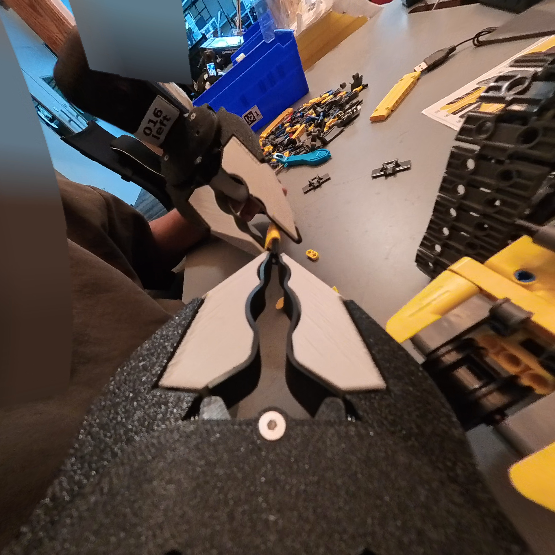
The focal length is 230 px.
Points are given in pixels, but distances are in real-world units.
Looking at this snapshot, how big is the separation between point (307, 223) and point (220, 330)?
220 millimetres

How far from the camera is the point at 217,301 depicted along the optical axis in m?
0.094

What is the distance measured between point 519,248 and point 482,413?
62 millimetres

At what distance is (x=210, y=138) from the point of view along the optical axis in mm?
194

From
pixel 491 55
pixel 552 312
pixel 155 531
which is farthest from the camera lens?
pixel 491 55

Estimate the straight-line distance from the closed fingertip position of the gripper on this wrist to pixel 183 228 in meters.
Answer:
0.280

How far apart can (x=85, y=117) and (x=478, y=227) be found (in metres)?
5.863

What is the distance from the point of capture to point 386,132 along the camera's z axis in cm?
29.3

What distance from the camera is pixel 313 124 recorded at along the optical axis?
1.313 feet

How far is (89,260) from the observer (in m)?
0.249

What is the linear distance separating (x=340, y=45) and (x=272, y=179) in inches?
26.94

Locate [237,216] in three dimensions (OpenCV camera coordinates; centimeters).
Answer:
(-3.2, -4.8, 18.5)

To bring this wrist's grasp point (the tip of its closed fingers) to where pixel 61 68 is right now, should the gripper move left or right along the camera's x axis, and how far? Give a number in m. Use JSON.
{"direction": "left", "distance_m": 0.125}

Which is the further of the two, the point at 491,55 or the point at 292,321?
the point at 491,55

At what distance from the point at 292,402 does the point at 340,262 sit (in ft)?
0.418

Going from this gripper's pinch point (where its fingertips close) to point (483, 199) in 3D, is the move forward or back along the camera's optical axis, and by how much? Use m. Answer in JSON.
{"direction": "back", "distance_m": 0.051}

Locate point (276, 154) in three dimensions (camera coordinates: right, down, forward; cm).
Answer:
(-0.2, -20.2, 38.2)

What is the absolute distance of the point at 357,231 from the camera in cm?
23.0

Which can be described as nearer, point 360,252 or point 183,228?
point 360,252

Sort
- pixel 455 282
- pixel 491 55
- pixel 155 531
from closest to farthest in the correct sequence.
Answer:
pixel 155 531, pixel 455 282, pixel 491 55

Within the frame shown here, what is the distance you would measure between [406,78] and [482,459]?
430mm

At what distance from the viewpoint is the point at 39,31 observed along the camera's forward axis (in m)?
1.201

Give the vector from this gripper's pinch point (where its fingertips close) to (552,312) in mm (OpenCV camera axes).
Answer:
(86, 25, -79)

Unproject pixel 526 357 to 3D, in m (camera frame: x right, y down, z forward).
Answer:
(0.086, 0.028, 0.080)

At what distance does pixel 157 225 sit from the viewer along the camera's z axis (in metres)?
0.398

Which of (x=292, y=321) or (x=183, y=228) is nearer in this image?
(x=292, y=321)

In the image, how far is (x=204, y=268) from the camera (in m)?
0.344
